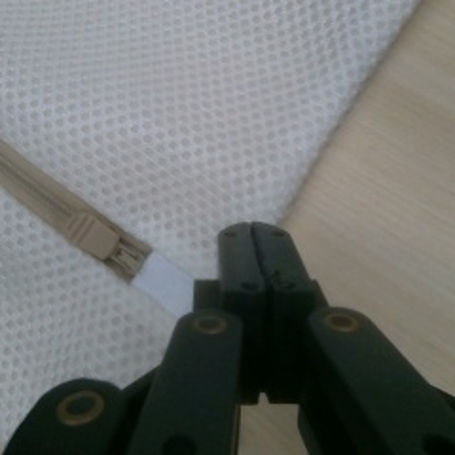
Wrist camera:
From the camera, how far is the zipper slider at <90, 234> in inches? Roughly is fine.

5 inches

what length is the zipper slider at <90, 234>
In inches, please. Roughly is fine.

1 inch

Test: the zipper slider at <90, 234> width greater than 0.81 inches?

No

